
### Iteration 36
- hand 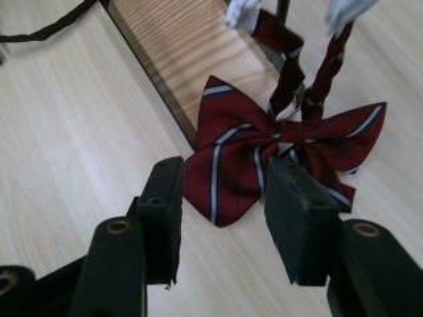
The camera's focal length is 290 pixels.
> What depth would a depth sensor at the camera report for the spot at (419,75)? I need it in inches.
Approximately 9.8 inches.

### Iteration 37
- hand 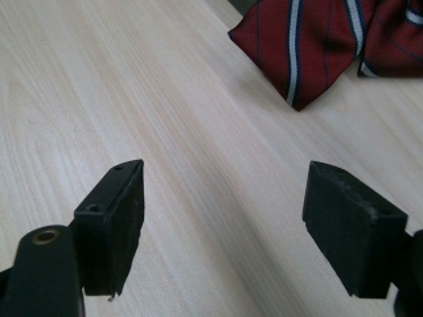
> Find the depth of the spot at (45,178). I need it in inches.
Approximately 6.8 inches.
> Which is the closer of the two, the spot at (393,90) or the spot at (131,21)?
The spot at (393,90).

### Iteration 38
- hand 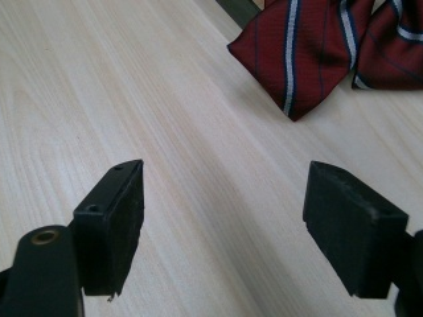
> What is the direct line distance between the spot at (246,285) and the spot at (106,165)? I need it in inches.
Approximately 4.3 inches.
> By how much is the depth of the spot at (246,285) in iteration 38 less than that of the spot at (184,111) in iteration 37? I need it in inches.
1.0 inches.

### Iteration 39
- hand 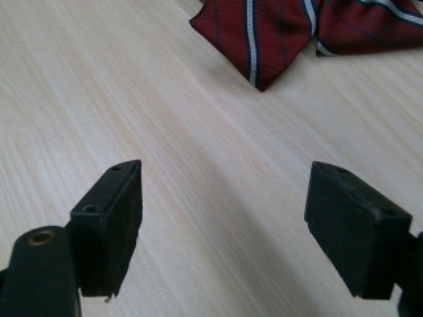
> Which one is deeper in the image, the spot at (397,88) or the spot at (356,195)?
The spot at (397,88).
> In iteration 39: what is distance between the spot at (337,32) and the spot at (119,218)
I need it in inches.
Approximately 6.5 inches.
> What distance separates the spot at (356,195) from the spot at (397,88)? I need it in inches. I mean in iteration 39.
Approximately 5.3 inches.
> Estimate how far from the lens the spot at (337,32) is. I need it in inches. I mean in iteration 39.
Approximately 6.8 inches.
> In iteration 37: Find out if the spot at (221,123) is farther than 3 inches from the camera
Yes.
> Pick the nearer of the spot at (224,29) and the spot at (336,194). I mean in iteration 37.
The spot at (336,194).
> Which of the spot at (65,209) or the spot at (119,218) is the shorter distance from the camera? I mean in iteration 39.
The spot at (119,218).
